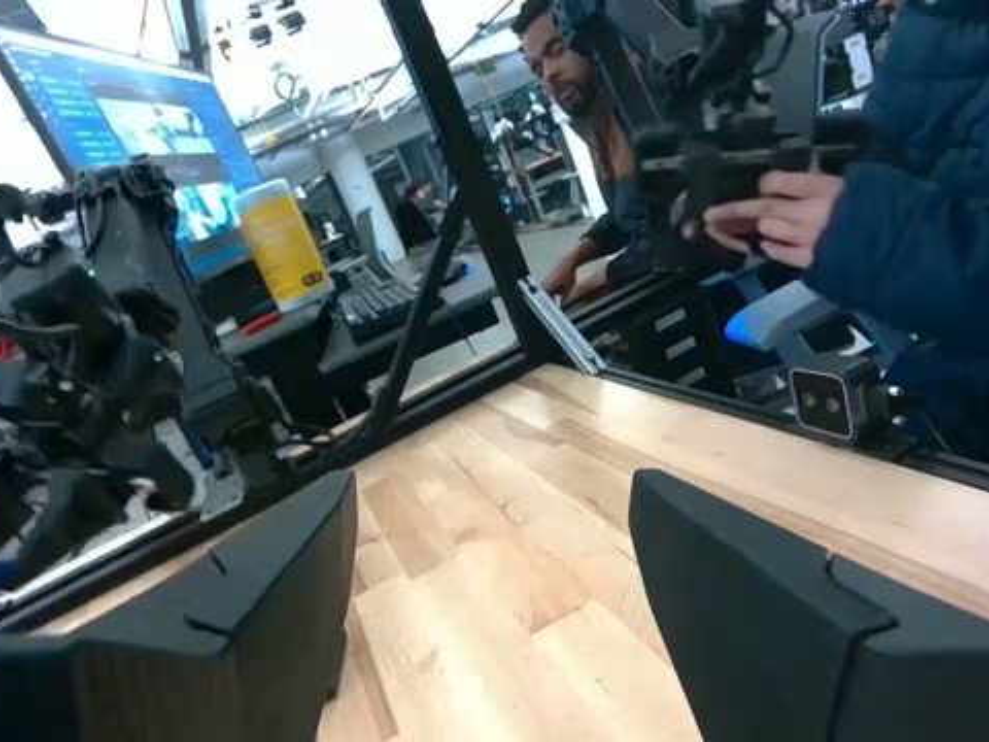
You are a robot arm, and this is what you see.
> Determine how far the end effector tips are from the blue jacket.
About 43.5 centimeters
